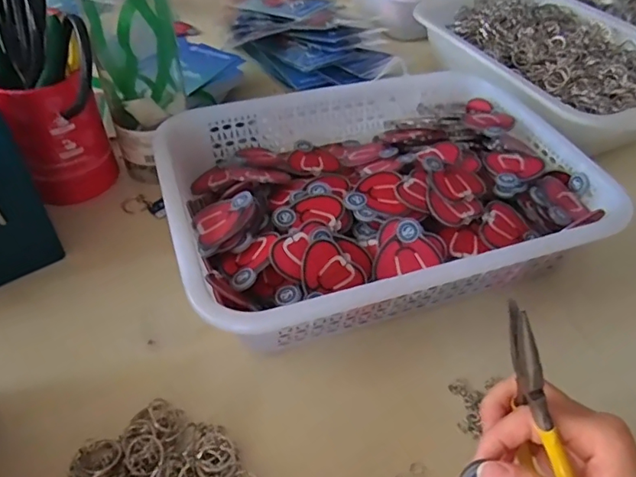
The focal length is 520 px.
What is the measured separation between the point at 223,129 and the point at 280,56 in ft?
0.73

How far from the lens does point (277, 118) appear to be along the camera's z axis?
1.717 ft

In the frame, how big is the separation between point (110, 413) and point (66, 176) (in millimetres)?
242

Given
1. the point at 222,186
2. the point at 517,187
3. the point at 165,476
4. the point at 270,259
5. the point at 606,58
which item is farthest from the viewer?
the point at 606,58

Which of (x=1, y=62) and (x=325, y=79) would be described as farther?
(x=325, y=79)

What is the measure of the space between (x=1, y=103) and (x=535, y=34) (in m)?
0.60

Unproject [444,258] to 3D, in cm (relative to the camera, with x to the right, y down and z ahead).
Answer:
(9.5, 1.5, 38.7)

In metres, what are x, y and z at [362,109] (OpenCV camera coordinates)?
(0.047, -0.135, 0.544)

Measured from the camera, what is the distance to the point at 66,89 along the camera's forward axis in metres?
0.45

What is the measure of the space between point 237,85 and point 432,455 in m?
0.48

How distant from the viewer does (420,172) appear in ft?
1.40

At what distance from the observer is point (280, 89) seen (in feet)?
2.24

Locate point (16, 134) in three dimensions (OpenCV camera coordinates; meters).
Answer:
(-0.259, -0.090, 0.453)

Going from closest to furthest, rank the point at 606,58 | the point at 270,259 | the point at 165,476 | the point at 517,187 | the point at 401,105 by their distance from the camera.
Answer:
the point at 165,476, the point at 270,259, the point at 517,187, the point at 401,105, the point at 606,58

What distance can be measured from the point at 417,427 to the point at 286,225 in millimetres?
177

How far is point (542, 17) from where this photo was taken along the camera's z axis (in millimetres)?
686

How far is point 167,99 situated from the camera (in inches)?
19.93

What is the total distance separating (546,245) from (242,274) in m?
0.22

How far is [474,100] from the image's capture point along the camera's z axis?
0.55m

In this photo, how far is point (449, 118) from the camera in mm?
514

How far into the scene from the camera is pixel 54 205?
0.51 meters

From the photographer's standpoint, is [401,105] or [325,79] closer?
[401,105]
